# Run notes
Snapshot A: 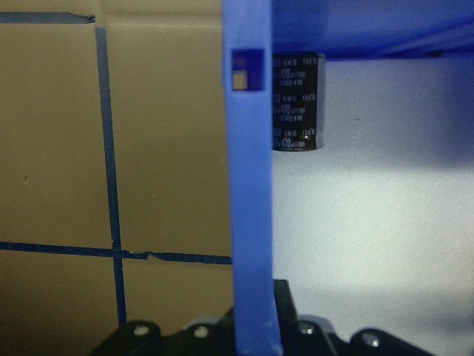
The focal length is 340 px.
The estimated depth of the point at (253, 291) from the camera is 9.6cm.
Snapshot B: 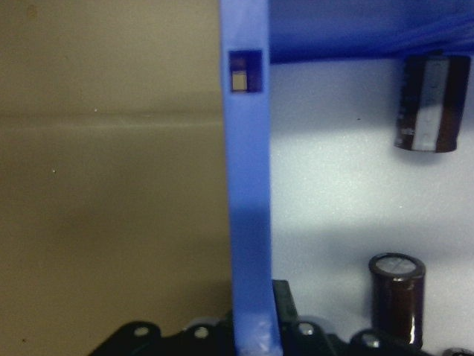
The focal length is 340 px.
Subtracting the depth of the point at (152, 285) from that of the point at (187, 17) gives -4.4cm.
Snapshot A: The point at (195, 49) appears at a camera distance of 32.0cm.
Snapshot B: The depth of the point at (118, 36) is 25.1cm.
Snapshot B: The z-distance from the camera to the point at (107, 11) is 24.5cm.
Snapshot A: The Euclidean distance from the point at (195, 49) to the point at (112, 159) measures 13.8cm.
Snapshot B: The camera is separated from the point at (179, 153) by 26.9cm.
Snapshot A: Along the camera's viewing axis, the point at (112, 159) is 35.4cm out.
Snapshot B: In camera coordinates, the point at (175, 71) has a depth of 25.8cm.
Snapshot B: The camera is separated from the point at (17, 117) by 25.8cm.
